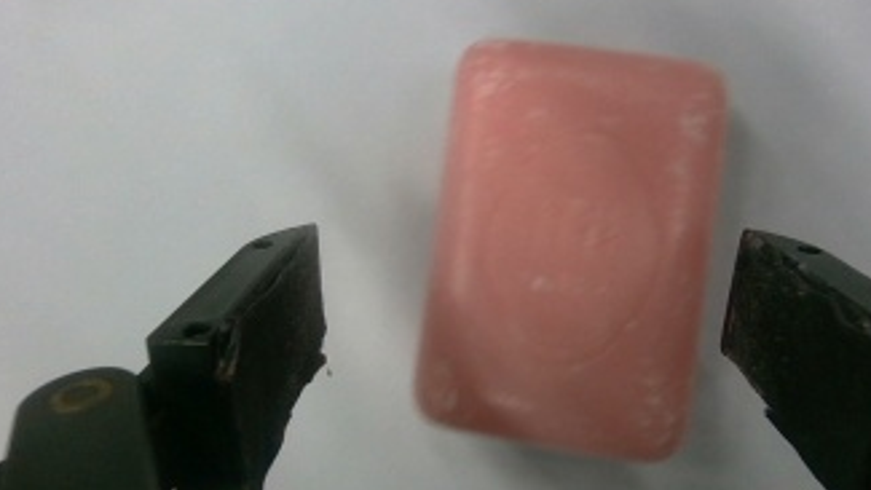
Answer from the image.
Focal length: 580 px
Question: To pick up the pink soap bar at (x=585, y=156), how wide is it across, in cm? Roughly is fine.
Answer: That'd be about 5 cm.

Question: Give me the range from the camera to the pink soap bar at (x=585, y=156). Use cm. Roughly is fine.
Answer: Close to 11 cm.

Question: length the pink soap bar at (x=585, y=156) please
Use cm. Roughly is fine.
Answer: close to 7 cm

